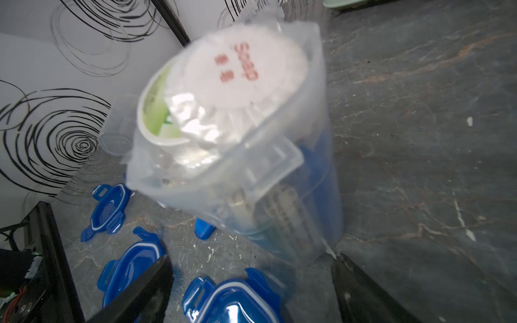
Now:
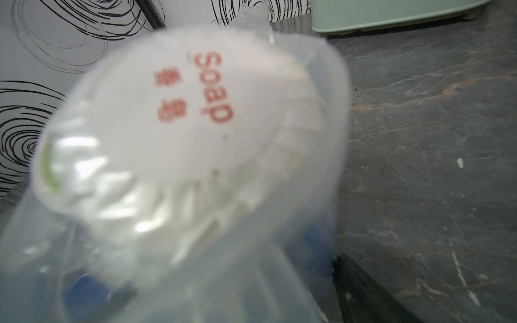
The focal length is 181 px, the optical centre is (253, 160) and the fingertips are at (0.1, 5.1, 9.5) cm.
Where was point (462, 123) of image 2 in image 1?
[476, 83]
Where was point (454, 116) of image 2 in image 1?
[468, 77]
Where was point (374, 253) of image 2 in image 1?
[382, 206]
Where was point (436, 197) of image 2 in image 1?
[443, 155]
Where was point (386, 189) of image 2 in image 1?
[395, 152]
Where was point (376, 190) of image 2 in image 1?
[385, 154]
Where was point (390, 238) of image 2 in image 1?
[396, 193]
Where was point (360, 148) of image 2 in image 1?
[371, 117]
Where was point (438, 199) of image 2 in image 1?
[445, 156]
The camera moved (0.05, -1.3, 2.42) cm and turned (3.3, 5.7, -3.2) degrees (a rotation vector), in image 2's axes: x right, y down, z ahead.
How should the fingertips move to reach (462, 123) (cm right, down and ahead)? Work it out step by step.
Same point in image 1: (476, 83)
Lens distortion: small
With the camera's turn undone = (476, 83) rotated by (-3.3, -5.7, 3.2) degrees = (435, 113)
Parallax in x = 435 - 462 = -27 px
Pixels from centre = 435 - 253 = 182 px
Depth = (focal length · move right - pixels from centre · move ahead) / parallax = (181 · 0.05 - 182 · 2.42) / (-27) = (9.05 - 440.44) / (-27) = -431.39 / (-27) = 16.0 cm
Right of the camera ≈ 18.6 cm
Down from the camera ≈ -3.1 cm
From the fingertips = (right, down, depth) - fingertips = (18.6, -3.1, 16.0) - (0.1, 5.1, 9.5) = (18.5, -8.2, 6.5) cm
Between the fingers? no
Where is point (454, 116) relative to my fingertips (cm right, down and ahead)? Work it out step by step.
Same point in image 1: (468, 77)
Lens distortion: small
With the camera's turn undone = (468, 77) rotated by (-3.3, -5.7, 3.2) degrees = (429, 107)
Parallax in x = 429 - 454 = -25 px
Pixels from centre = 429 - 253 = 176 px
Depth = (focal length · move right - pixels from centre · move ahead) / parallax = (181 · 0.05 - 176 · 2.42) / (-25) = (9.05 - 425.92) / (-25) = -416.87 / (-25) = 16.7 cm
Right of the camera ≈ 18.7 cm
Down from the camera ≈ -3.8 cm
From the fingertips = (right, down, depth) - fingertips = (18.7, -3.8, 16.7) - (0.1, 5.1, 9.5) = (18.6, -8.9, 7.2) cm
Between the fingers? no
